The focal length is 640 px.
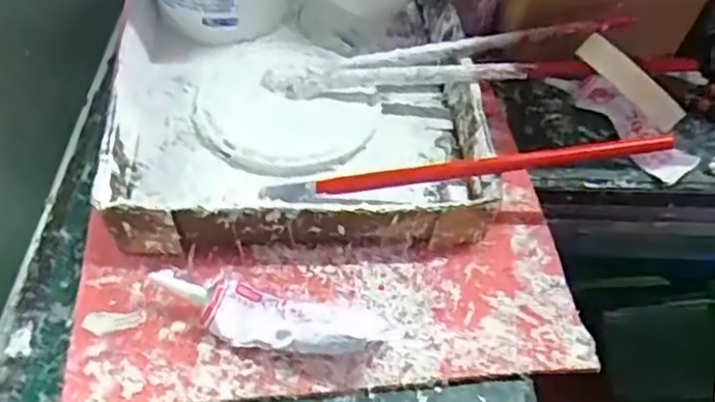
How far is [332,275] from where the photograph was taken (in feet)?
1.221

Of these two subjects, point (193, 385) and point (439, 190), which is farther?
point (439, 190)

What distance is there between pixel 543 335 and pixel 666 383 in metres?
0.715

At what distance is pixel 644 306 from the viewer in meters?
0.990

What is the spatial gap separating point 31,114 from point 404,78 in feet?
1.964

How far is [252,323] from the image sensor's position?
33.7cm

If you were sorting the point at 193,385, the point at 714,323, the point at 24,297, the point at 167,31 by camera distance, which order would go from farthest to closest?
the point at 714,323 → the point at 167,31 → the point at 24,297 → the point at 193,385

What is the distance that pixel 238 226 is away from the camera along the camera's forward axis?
36.1 cm

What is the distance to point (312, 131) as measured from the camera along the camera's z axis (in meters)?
0.451

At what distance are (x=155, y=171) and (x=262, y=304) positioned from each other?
12.3 cm

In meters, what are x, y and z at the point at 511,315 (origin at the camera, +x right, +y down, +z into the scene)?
(0.087, 0.065, 0.365)

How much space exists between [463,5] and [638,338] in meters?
0.674

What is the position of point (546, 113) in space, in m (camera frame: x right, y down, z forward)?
(0.140, -0.065, 0.479)

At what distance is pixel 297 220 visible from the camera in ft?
1.190

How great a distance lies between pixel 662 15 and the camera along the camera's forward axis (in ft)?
1.543

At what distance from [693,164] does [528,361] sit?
20.8 cm

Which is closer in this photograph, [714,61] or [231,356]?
[231,356]

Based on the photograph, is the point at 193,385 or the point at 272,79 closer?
the point at 193,385

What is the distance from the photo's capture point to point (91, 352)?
1.079ft

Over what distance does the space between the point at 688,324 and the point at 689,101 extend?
62.2cm

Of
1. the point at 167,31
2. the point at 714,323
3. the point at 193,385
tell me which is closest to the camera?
the point at 193,385

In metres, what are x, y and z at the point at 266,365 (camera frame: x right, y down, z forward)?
(-0.047, 0.085, 0.333)

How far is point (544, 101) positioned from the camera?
1.593ft
